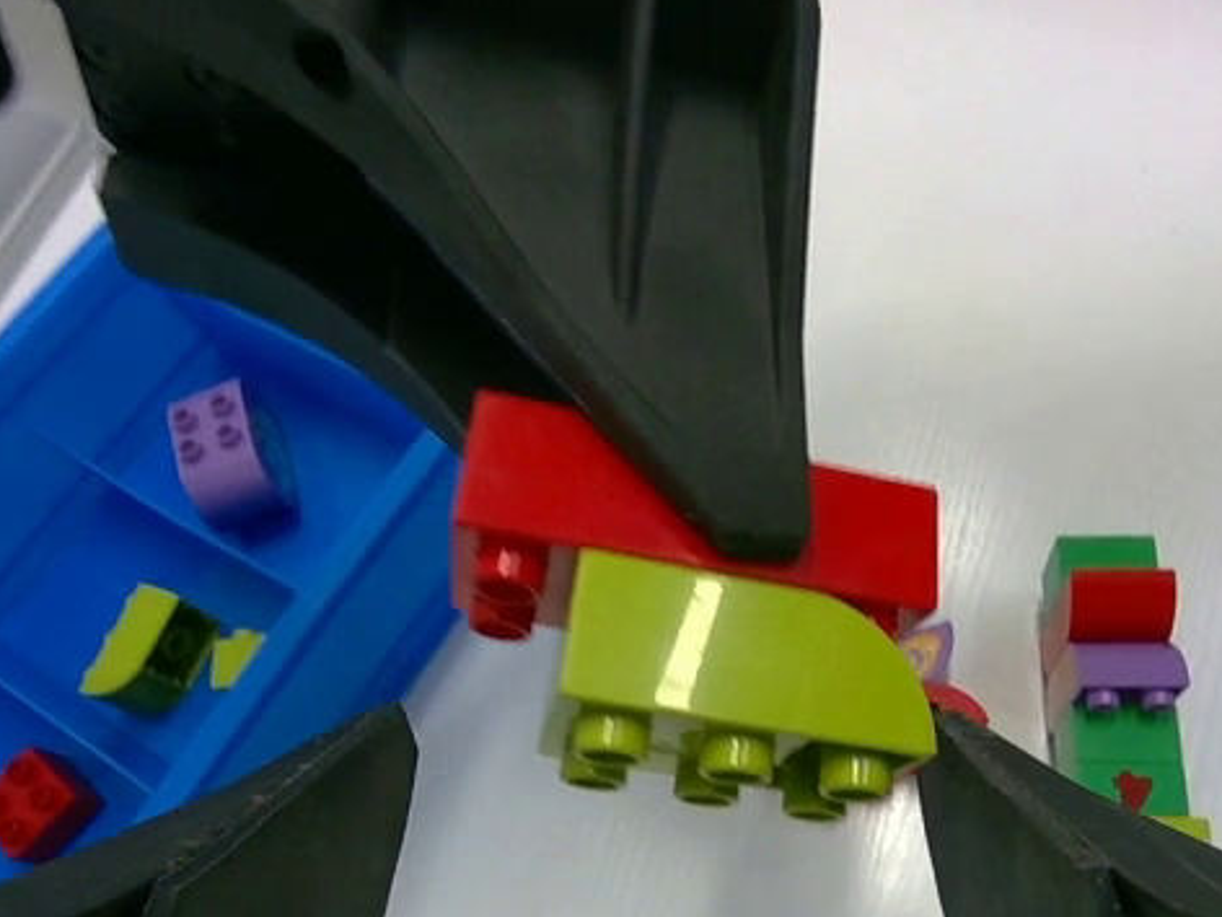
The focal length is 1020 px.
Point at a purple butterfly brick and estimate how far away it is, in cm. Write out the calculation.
Pixel: (226, 441)
Edges: (205, 392), (257, 528)
Size in pixels = sqrt((257 - 205)^2 + (528 - 392)^2) = 146 px
Actual size ≈ 5.7 cm
Depth = focal length * actual size / size in pixels = 1020 * 5.7 / 146 = 39.8 cm
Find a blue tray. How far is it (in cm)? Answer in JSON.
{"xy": [32, 498], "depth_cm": 41.9}
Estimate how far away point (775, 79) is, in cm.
13.8
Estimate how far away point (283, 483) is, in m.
0.422
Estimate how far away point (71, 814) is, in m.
0.381
